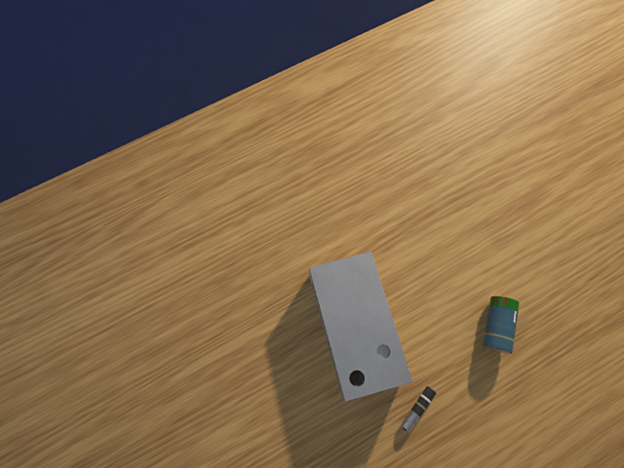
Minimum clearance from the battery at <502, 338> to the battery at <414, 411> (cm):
6 cm
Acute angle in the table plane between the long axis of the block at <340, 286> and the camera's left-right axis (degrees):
75 deg
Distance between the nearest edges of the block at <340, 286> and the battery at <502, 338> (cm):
8 cm
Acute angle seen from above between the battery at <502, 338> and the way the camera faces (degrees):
17 deg
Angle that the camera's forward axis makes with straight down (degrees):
17 deg
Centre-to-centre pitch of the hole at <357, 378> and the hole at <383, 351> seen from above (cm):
3 cm
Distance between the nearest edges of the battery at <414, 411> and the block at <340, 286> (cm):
2 cm
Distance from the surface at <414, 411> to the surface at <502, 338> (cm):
11 cm
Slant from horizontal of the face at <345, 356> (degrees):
0 deg
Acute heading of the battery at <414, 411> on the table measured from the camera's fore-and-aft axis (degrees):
40 deg
